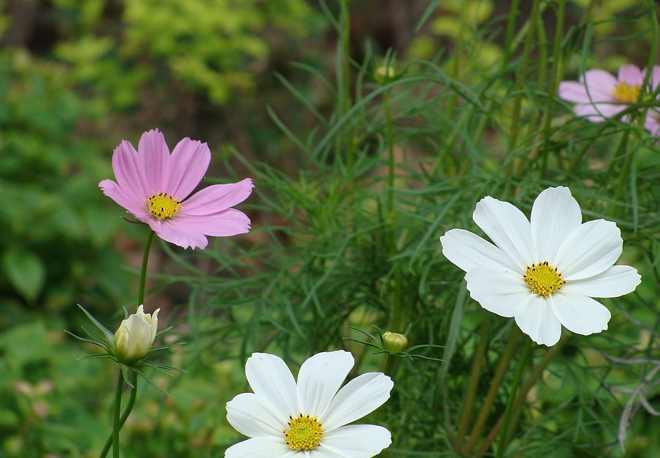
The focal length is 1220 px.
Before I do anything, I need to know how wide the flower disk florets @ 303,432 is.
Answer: 0.014 m
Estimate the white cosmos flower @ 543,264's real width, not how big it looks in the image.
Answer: 0.076 m
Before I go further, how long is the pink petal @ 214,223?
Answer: 0.031 m
